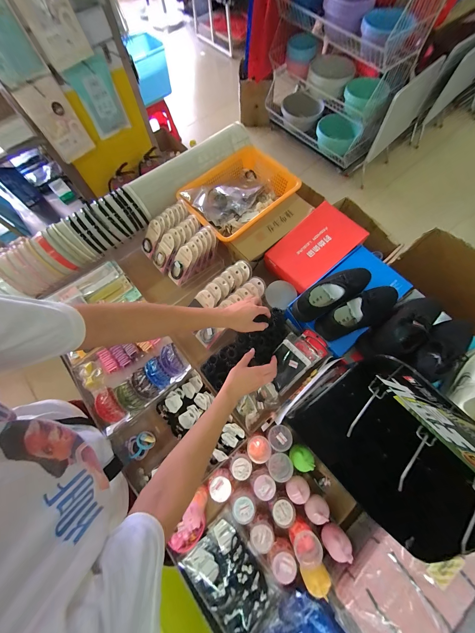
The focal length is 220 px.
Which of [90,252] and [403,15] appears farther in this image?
[403,15]

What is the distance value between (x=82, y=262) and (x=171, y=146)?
2.058 m

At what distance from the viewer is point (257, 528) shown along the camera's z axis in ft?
1.717

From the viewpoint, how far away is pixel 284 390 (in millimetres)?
660

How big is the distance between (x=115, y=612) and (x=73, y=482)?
131 millimetres

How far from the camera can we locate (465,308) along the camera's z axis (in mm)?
987

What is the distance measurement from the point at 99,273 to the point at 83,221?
0.577ft

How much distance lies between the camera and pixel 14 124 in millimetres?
1160

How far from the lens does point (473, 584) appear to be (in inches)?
17.38

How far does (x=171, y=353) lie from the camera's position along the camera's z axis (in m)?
0.688

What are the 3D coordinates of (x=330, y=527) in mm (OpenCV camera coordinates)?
(213, 484, 510)

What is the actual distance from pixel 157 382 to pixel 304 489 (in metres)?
0.471

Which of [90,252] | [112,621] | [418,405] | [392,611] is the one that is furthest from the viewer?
[90,252]

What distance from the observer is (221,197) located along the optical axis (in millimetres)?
902

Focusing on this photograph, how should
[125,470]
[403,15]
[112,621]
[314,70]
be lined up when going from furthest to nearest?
[314,70]
[403,15]
[125,470]
[112,621]

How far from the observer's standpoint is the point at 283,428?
578mm

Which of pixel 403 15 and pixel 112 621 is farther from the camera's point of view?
pixel 403 15

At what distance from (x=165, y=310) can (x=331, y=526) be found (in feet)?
2.014

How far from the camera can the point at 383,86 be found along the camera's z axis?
63.20 inches

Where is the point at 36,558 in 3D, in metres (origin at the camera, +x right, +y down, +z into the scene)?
(-0.172, 0.208, 0.191)

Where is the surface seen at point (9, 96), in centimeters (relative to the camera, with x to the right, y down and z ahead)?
(-112.6, -108.5, 109.8)

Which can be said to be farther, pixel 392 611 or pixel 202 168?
pixel 202 168

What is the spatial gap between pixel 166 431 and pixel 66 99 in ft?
5.804
